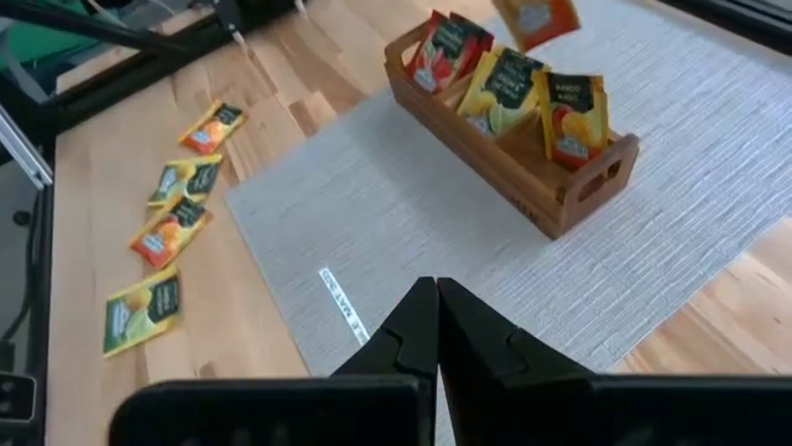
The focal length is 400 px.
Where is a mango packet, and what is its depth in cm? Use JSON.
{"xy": [141, 309], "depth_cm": 37.7}
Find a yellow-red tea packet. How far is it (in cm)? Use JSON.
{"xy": [573, 98], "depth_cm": 29.4}
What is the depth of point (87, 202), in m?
0.489
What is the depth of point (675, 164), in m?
0.327
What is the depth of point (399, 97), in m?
0.434
